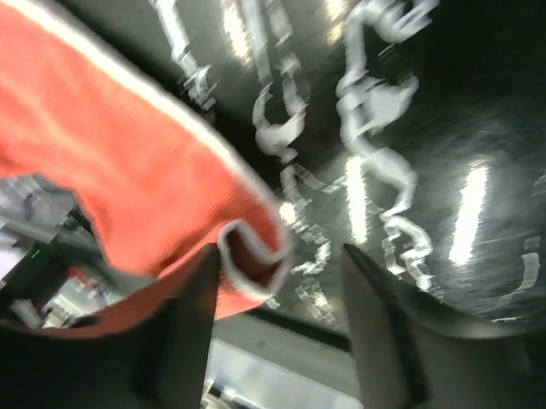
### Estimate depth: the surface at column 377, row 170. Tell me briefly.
Somewhere near 14.4 centimetres.

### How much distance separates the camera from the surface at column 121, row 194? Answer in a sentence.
The camera is 22.8 centimetres from the surface at column 121, row 194.

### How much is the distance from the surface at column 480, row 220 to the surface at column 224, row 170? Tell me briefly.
approx 10.6 centimetres

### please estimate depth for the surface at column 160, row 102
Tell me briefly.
Roughly 16.0 centimetres from the viewpoint.

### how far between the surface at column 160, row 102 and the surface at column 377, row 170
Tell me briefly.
Best guess: 9.5 centimetres.

